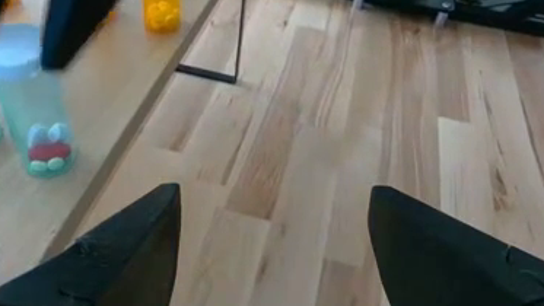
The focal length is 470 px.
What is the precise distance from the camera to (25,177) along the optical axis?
19.5 centimetres

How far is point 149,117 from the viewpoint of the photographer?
437 millimetres

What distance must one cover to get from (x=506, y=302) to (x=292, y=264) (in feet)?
0.95

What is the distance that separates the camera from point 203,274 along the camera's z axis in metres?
0.34

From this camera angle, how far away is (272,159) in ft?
1.37

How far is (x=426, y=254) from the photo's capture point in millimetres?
85

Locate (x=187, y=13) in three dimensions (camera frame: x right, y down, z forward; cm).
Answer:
(-5.5, -8.9, 29.6)

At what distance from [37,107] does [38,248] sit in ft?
0.17

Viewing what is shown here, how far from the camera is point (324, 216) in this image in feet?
1.25

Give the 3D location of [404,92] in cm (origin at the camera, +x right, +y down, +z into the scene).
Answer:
(13.9, -6.4, 50.4)

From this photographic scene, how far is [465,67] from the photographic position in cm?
54.5

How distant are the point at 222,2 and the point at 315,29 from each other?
0.414ft

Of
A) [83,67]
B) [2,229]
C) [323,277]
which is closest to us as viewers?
[2,229]

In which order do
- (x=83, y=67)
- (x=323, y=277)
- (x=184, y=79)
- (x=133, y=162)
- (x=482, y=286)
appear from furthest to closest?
(x=184, y=79) > (x=133, y=162) > (x=323, y=277) > (x=83, y=67) > (x=482, y=286)

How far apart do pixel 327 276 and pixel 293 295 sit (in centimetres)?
2.9

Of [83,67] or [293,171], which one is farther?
[293,171]

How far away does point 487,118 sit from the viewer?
487 mm

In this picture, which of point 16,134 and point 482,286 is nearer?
point 482,286

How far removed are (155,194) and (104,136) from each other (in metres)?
0.13

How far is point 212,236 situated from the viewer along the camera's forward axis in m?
0.36

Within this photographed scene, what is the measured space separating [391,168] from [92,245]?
0.38m

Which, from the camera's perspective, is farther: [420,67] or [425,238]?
[420,67]

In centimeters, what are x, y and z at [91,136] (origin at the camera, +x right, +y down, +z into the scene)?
(-8.5, -0.8, 21.6)
